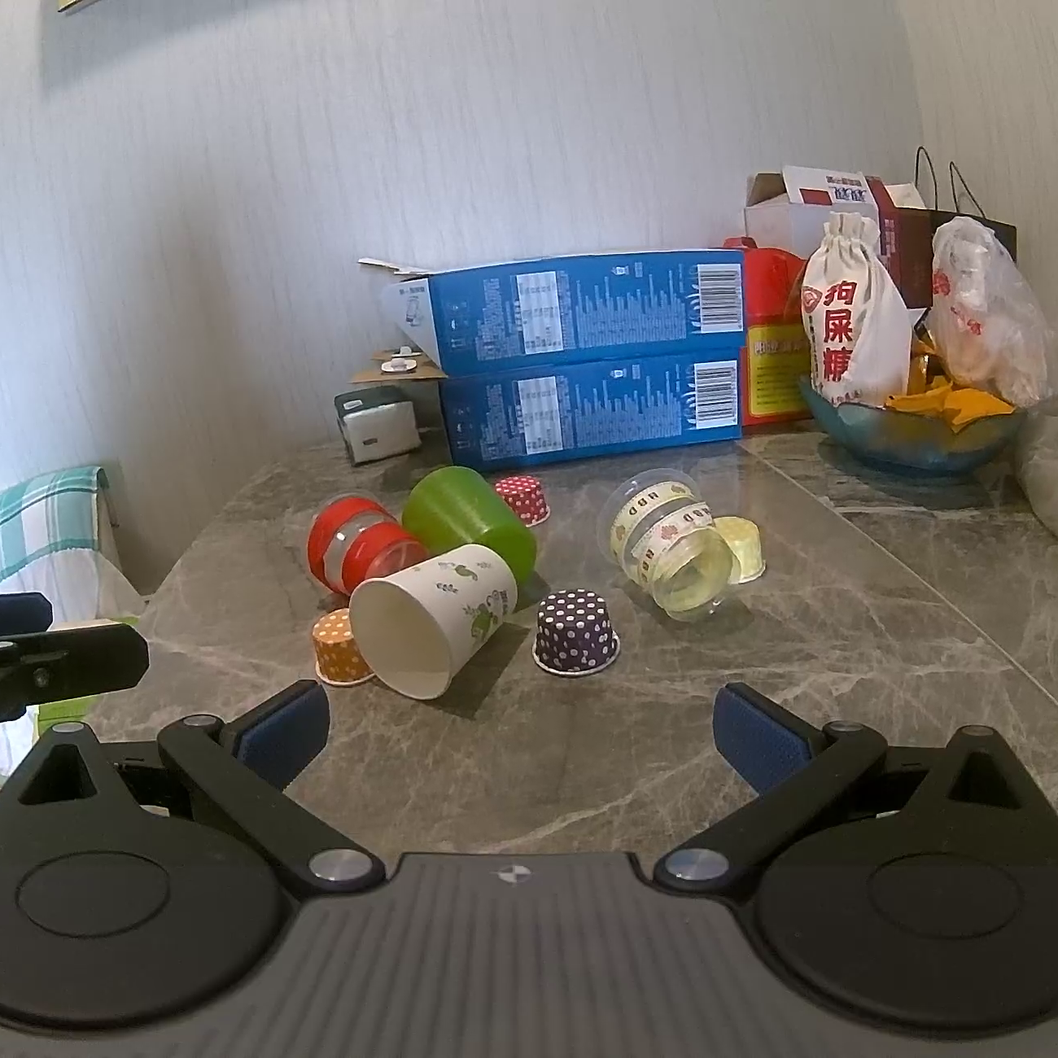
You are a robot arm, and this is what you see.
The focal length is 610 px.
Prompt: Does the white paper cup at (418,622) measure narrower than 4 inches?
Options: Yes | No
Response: Yes

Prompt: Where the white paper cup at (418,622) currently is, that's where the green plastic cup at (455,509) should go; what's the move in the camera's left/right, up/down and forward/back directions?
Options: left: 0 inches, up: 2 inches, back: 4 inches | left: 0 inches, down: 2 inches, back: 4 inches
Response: left: 0 inches, down: 2 inches, back: 4 inches

